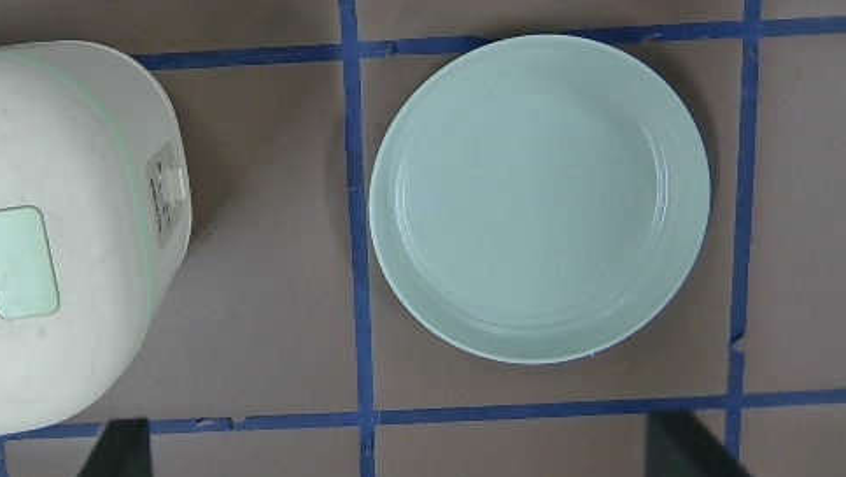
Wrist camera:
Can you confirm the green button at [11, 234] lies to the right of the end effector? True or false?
False
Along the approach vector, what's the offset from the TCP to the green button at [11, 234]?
16.0 cm
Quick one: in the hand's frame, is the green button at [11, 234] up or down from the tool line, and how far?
Up by 0.6 cm
